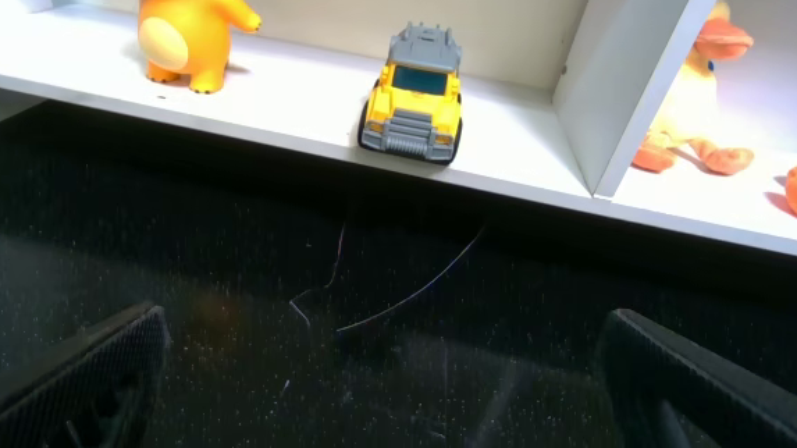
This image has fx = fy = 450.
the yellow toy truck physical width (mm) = 53
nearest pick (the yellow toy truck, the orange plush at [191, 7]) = yellow toy truck
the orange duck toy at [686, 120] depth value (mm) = 327
